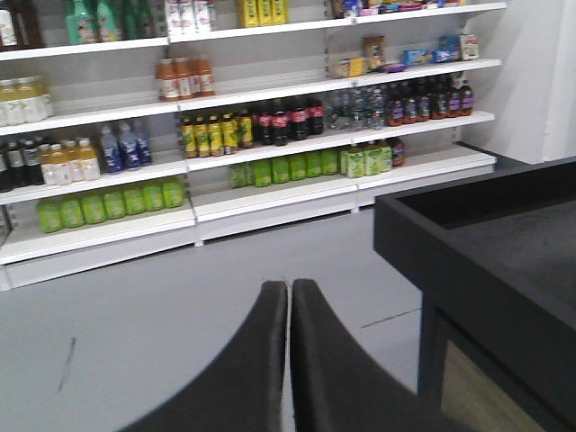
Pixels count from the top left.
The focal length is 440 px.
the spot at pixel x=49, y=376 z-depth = 1.51 metres.
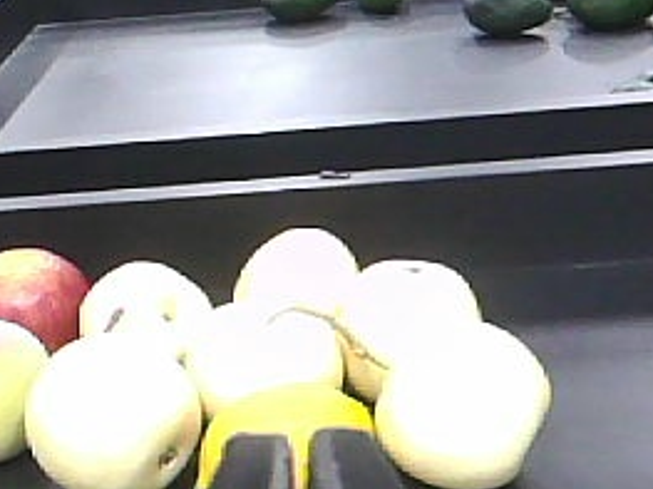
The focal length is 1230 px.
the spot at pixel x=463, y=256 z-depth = 0.83 metres.
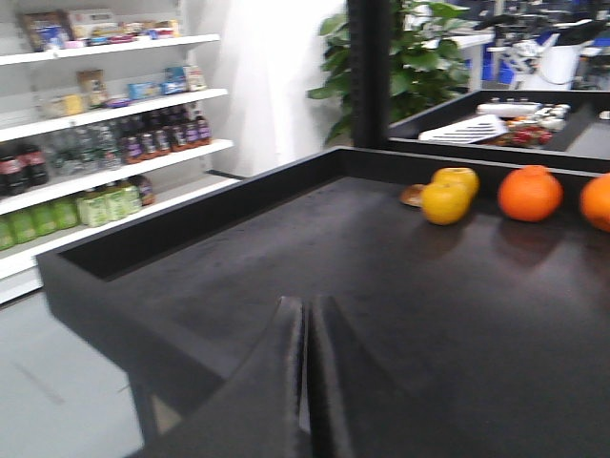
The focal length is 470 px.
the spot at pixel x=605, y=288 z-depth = 0.62 metres.
